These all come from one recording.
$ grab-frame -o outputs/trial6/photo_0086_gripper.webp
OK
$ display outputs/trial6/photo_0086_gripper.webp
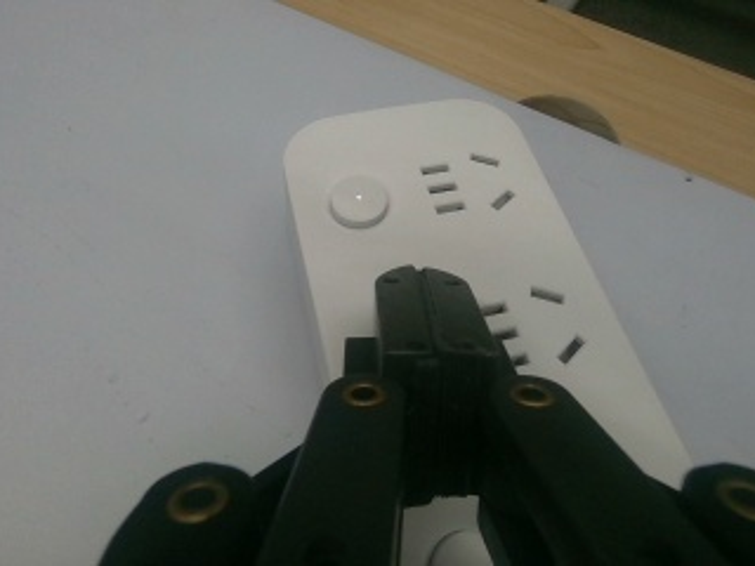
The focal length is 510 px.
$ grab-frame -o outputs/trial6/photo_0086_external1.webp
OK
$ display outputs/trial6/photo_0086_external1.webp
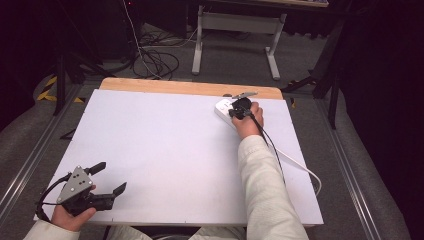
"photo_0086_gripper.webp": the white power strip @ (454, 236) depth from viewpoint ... 5 inches
